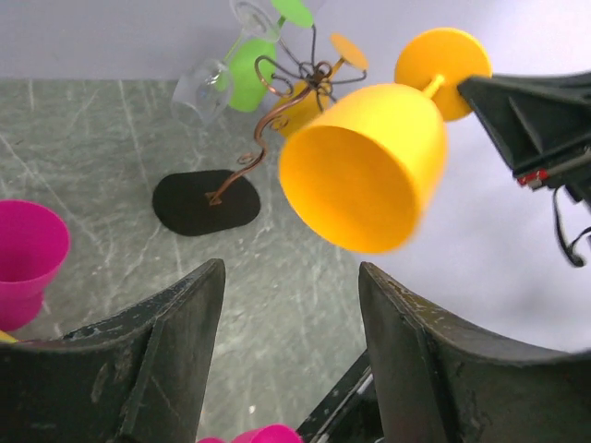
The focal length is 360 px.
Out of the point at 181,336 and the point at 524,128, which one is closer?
the point at 181,336

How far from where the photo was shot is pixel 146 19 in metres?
0.608

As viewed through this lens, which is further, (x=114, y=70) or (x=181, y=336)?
(x=114, y=70)

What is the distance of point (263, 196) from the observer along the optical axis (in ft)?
2.561

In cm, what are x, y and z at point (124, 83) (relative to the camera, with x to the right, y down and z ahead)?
(-32.8, -27.1, 69.1)

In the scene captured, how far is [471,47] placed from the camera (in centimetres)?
26.1

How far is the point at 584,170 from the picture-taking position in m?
0.256

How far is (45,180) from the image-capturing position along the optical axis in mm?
518

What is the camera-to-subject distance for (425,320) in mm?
87

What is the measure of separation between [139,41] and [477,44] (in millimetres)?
592

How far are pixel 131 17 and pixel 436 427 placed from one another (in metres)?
0.707

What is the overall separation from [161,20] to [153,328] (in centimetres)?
69.5

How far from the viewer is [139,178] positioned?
61.5 cm

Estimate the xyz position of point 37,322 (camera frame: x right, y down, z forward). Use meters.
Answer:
(-0.312, 0.120, 0.434)

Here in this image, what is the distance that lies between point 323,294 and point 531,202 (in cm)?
42.8

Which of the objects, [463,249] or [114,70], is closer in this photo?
[114,70]

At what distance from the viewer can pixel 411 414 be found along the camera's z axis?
0.079 metres
